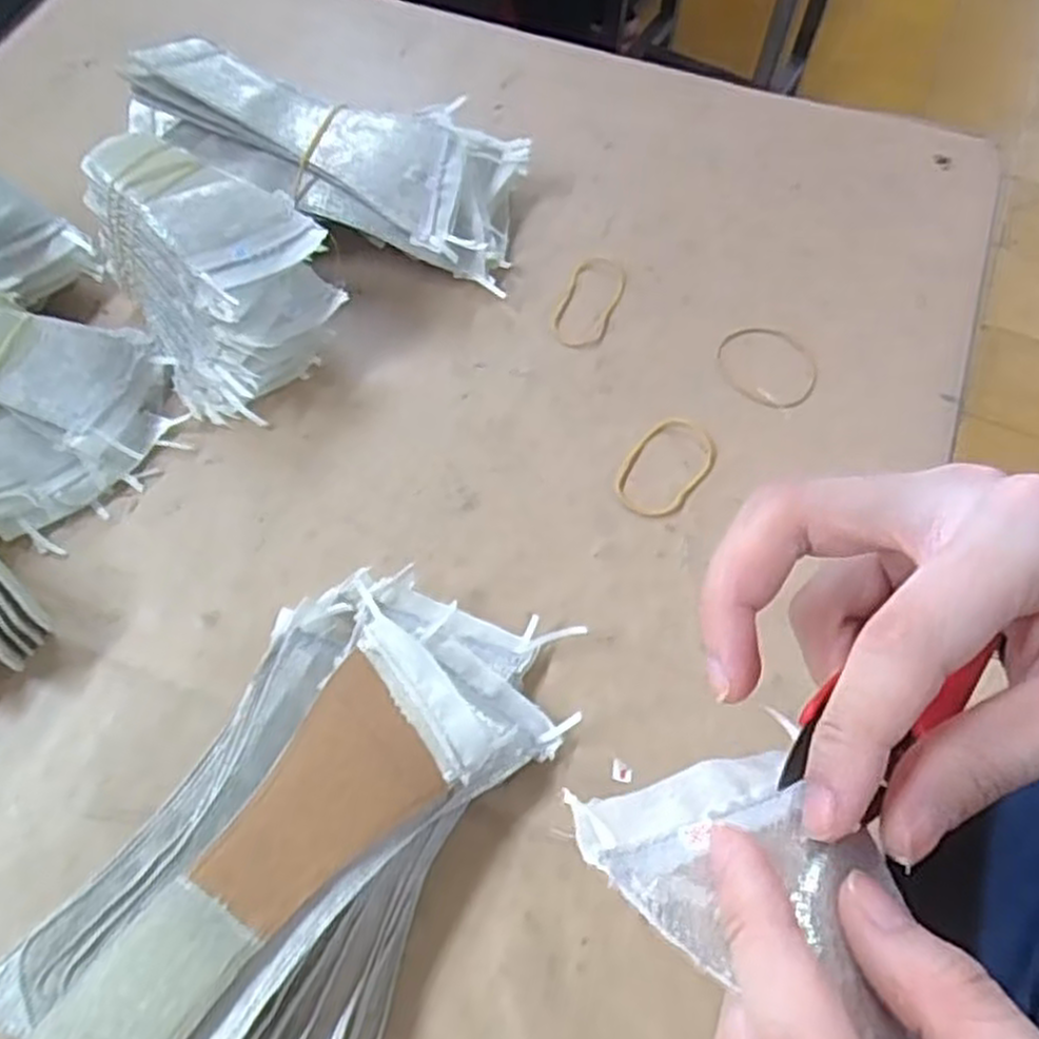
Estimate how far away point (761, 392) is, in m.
0.416
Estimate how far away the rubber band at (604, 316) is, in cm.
43.6
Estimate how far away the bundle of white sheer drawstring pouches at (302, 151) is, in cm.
42.3
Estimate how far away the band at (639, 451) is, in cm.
38.7
